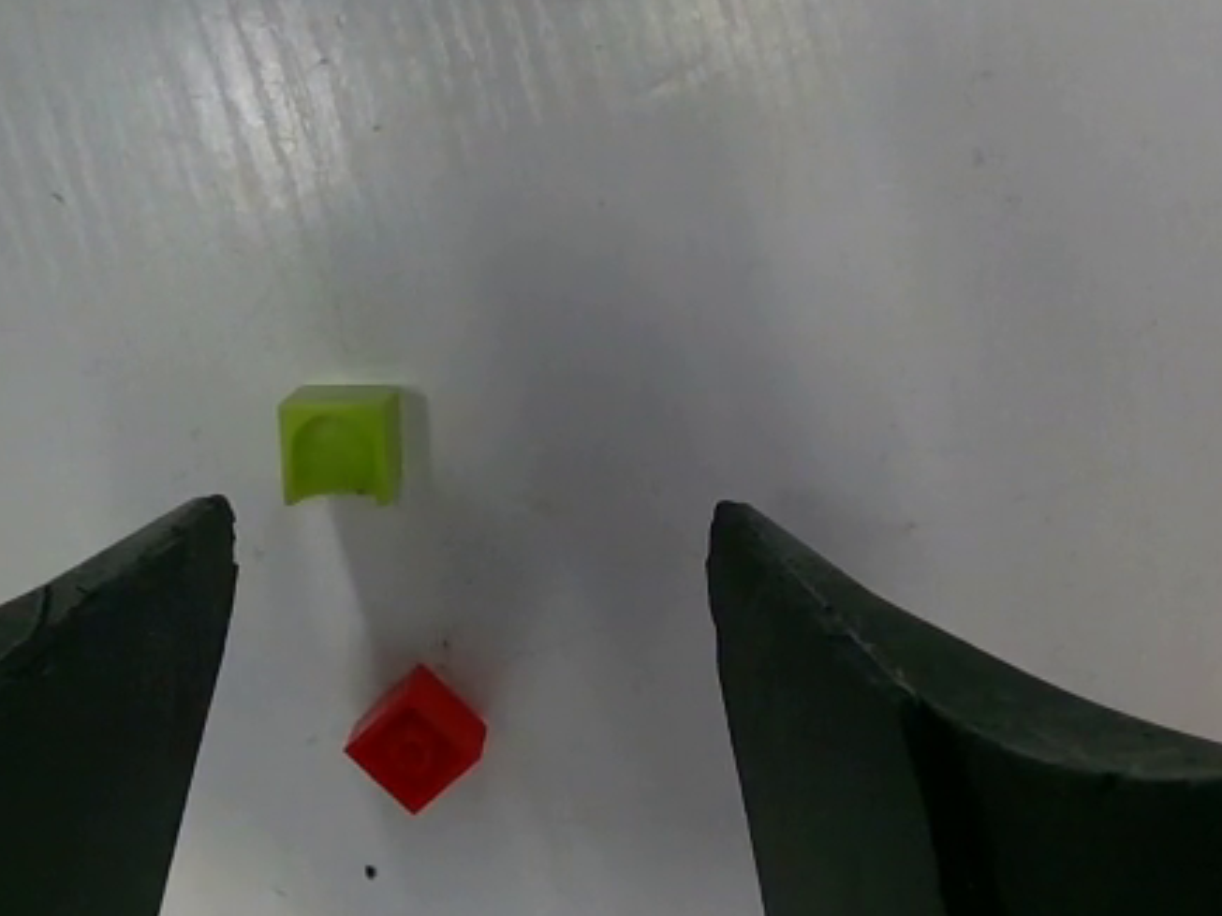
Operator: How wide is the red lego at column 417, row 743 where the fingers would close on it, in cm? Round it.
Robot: I'd estimate 2 cm.
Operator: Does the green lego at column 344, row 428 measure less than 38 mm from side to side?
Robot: yes
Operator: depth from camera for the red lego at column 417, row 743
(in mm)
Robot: Close to 178 mm.
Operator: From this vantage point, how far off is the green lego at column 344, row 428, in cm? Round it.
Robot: About 16 cm.
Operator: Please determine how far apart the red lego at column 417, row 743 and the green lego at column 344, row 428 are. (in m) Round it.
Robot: It's about 0.05 m.
